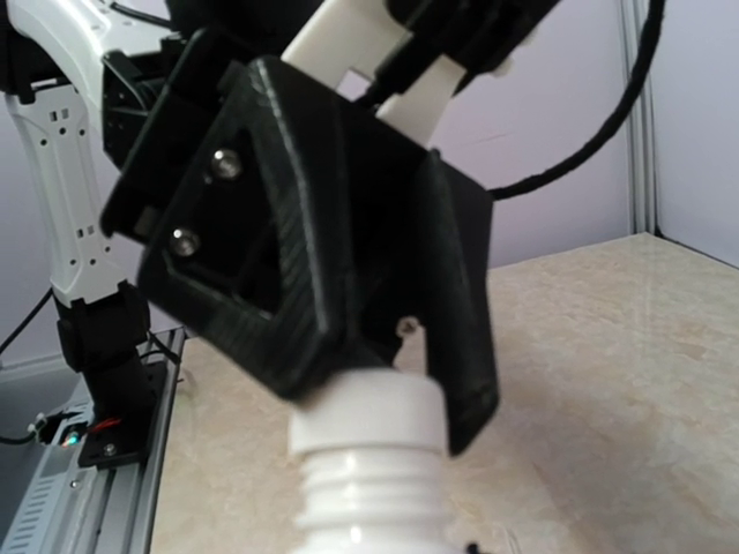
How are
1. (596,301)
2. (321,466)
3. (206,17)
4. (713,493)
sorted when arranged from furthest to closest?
(596,301)
(713,493)
(206,17)
(321,466)

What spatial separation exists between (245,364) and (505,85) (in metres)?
0.797

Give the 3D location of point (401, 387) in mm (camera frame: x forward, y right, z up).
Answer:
(85, 5, -16)

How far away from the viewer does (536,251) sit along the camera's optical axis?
35.38 inches

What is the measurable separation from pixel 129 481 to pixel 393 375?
47.8cm

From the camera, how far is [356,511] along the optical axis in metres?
0.077

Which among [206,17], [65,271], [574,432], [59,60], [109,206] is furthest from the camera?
[65,271]

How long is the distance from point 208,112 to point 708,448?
16.88 inches

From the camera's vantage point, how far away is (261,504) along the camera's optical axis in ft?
1.421

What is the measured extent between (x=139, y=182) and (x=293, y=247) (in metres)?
0.073

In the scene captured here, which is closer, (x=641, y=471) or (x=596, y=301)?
(x=641, y=471)

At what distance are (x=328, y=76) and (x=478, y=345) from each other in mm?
93

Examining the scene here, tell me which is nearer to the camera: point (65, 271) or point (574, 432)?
point (574, 432)

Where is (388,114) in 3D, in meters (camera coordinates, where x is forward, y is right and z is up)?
(0.159, 0.007, 0.045)

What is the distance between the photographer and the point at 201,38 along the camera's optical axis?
0.140m

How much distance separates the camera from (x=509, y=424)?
0.481m

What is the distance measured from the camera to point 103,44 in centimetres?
28.0

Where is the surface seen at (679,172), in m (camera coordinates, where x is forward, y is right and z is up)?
(0.814, 0.474, 0.157)

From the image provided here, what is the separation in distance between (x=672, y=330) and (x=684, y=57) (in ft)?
1.366

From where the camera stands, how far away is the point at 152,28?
0.998 feet

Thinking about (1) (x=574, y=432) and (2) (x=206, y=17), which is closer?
(2) (x=206, y=17)

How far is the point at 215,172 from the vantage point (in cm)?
12.7

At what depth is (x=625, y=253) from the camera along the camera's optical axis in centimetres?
79.8
